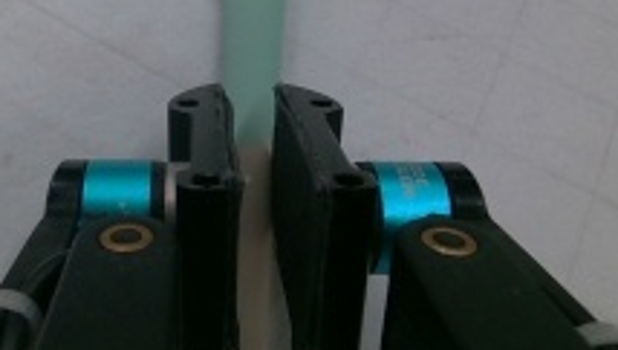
which one is more distant point (235,47) or point (88,177) Point (235,47), I'd say.
what depth is point (356,140) at
Give it in cm. Point (356,140) sits about 12 cm away.
how far away is point (21,334) from point (356,140)
Give it in cm. It comes to 8 cm.
